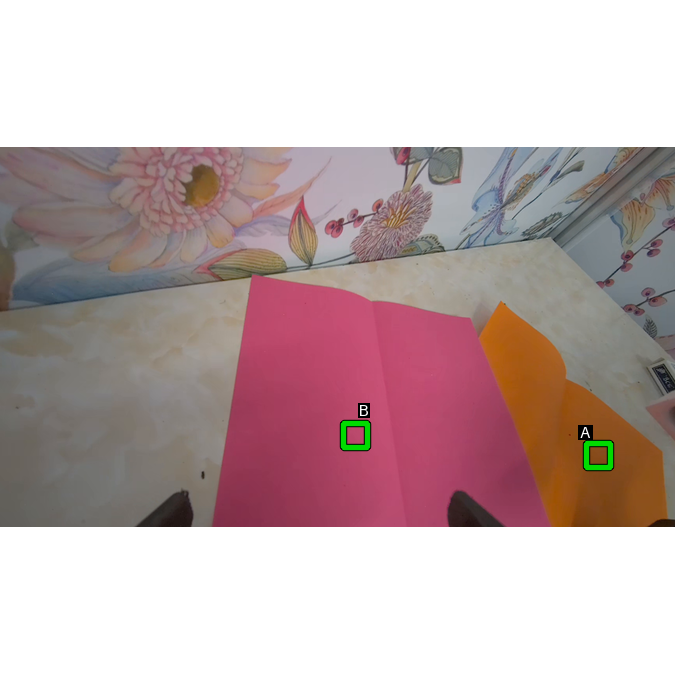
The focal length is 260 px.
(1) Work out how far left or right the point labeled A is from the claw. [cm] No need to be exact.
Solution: 24 cm to the right
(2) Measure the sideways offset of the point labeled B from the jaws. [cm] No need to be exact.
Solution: 2 cm to the right
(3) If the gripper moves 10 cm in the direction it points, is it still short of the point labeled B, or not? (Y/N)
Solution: N
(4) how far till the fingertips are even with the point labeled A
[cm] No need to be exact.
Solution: around 11 cm
